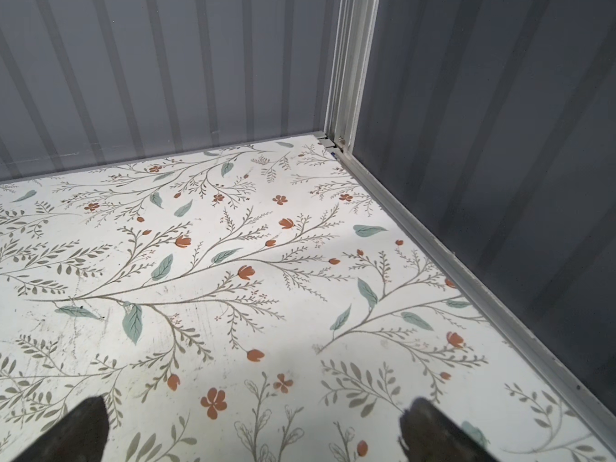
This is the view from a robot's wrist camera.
I'd like to know the distance between the point at (440, 304) and the point at (284, 152). (in centimeters) Use a full sentence. The vector from the point at (440, 304) to the point at (284, 152) has a length of 26.7 cm.
Straight-line distance, the point at (483, 27) to the point at (27, 163)? (in centimeters) Use a full sentence. Measured in 3D, the distance from the point at (483, 27) to the point at (27, 163) is 53.8 cm.
Next: the point at (440, 304) or the point at (27, 163), which is closer to the camera? Use a full sentence. Comparing the point at (440, 304) and the point at (27, 163), the smaller distance from the camera belongs to the point at (440, 304).
